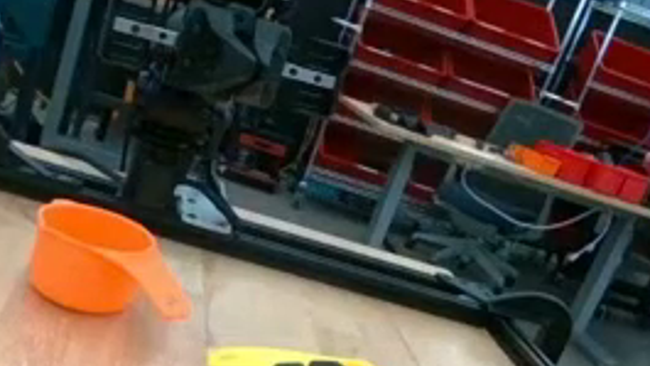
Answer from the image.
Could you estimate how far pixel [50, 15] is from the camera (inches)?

Roughly 100.1in.

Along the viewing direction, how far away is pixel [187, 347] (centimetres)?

Roughly 53.2cm.

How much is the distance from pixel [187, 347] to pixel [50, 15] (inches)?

Roughly 89.1in.

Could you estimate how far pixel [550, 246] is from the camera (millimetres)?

Roughly 4015mm.

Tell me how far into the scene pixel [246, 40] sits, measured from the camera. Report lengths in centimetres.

Roughly 57.5cm.

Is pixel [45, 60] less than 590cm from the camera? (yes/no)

Yes.

